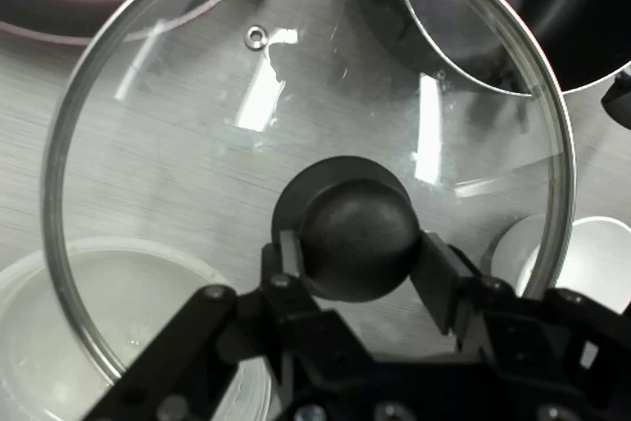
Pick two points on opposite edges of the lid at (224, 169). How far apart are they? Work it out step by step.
True size ≈ 23.7 cm
Opposite edges: (42, 206), (563, 101)
Apparent size = √((563 - 42)² + (206 - 101)²) = 531 px
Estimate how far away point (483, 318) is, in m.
0.10
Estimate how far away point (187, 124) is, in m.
0.37
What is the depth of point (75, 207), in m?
0.37
